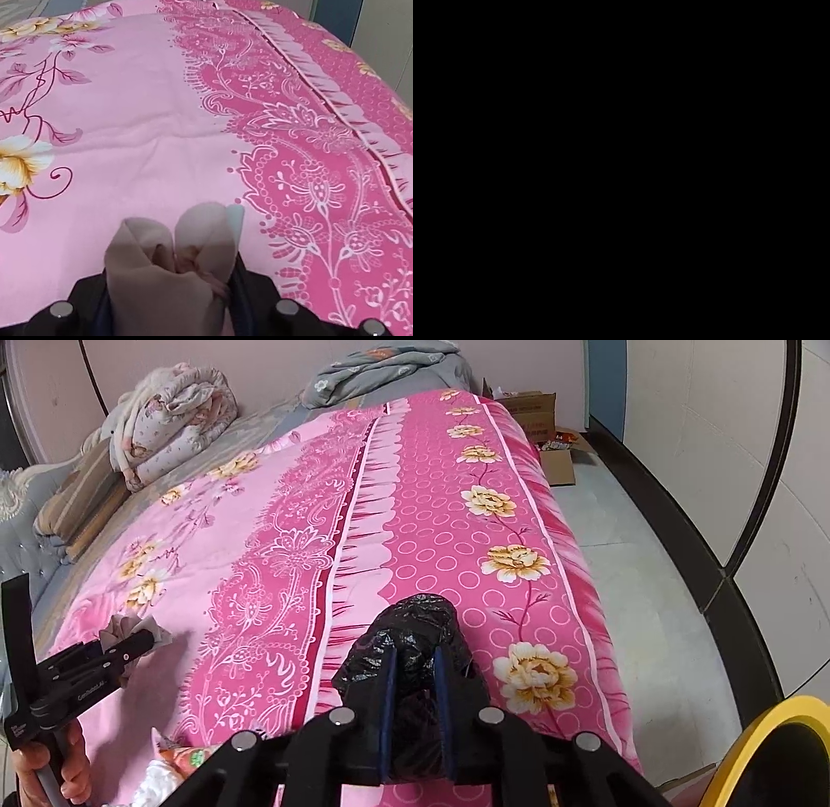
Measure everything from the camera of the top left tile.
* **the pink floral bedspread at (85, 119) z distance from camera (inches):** 9
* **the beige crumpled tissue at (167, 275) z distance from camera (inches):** 3
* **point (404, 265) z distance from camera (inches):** 6
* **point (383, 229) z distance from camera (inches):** 7
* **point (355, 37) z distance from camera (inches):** 48
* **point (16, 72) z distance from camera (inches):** 11
